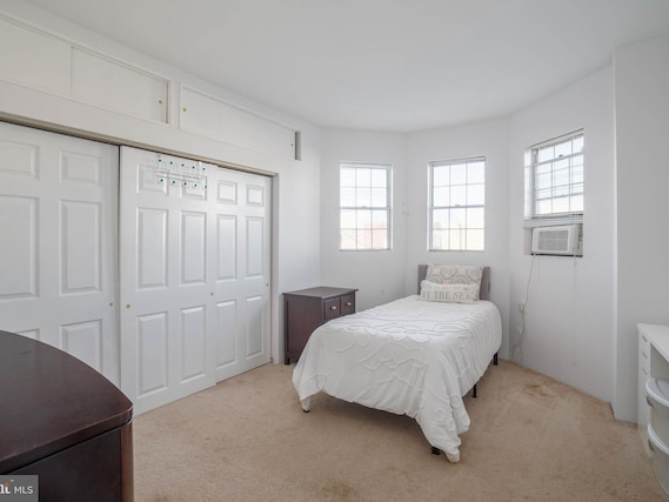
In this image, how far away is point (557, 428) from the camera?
2.58 m

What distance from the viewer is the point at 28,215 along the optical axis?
7.43ft

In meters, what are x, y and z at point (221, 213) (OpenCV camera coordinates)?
(-1.04, -0.35, 3.45)

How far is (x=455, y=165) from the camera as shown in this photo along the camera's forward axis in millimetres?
4617

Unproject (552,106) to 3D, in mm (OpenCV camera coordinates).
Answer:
(2075, -1381, 3585)

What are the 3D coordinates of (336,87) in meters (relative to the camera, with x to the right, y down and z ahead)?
(0.02, -1.48, 3.39)

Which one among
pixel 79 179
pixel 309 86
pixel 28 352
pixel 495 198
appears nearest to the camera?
pixel 28 352

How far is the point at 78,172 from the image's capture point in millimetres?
2489

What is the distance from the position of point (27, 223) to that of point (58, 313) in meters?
0.58

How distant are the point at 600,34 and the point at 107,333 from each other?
397cm

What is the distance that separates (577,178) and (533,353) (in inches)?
69.2

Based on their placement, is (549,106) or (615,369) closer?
(615,369)

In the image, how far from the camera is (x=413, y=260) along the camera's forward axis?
4.81m

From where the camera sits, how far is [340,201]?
4.64 metres

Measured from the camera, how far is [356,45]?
2.68 meters

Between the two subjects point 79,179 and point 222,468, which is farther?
point 79,179

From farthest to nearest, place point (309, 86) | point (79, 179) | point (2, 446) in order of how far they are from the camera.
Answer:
point (309, 86), point (79, 179), point (2, 446)

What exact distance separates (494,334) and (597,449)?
4.29 feet

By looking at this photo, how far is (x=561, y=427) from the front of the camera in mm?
2594

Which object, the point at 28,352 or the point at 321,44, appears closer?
the point at 28,352

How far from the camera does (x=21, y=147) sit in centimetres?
224

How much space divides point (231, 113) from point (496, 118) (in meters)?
2.93

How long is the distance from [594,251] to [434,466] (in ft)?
7.41
